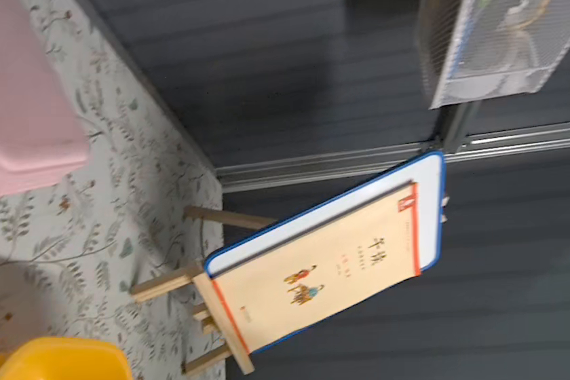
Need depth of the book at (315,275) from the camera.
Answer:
550 millimeters.
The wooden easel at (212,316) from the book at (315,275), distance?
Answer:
131 millimeters.
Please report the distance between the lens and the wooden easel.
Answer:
516 millimeters.
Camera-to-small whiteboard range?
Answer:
510 millimeters.
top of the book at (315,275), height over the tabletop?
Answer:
304 millimeters.
